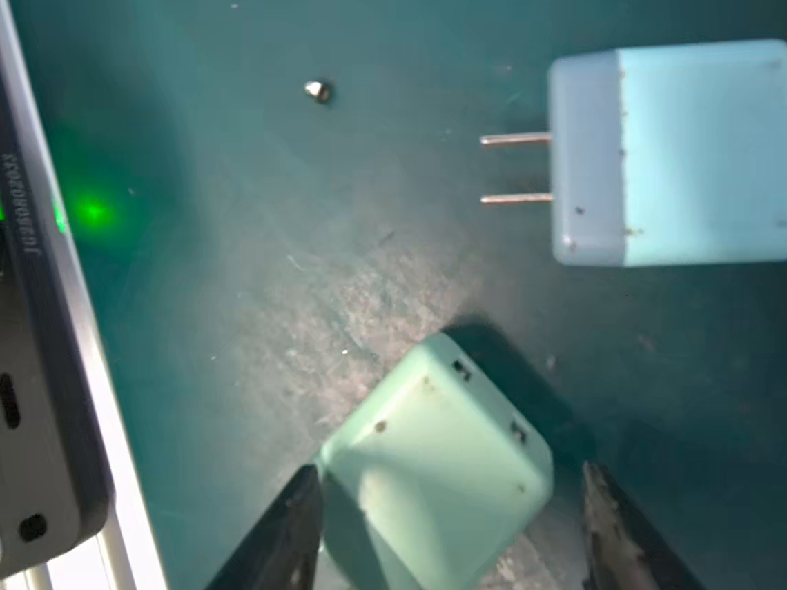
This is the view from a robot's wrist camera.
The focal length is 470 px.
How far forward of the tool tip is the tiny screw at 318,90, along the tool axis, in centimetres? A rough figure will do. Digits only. 8
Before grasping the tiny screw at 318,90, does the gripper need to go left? Yes
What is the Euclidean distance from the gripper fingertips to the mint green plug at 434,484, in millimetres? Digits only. 9
